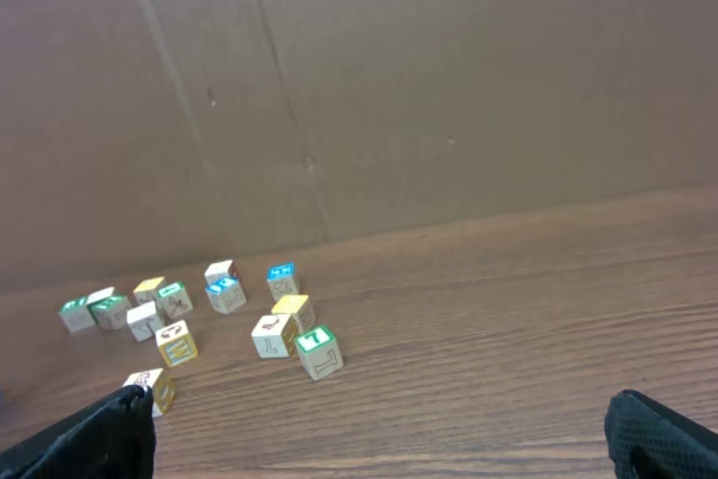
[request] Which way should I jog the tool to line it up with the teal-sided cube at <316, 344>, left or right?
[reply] Left!
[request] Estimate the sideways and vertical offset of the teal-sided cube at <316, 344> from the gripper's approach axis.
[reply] The sideways and vertical offset from the gripper's axis to the teal-sided cube at <316, 344> is 6.7 centimetres left and 16.3 centimetres down.
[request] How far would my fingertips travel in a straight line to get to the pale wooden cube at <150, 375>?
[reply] The fingertips are 37.3 centimetres from the pale wooden cube at <150, 375>.
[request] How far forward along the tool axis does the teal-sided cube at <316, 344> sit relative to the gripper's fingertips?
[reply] About 24.2 centimetres along the axis.
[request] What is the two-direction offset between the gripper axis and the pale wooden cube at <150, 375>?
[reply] To center the pale wooden cube at <150, 375> on the tool axis, the gripper moves 21.5 centimetres left and 19.4 centimetres down.
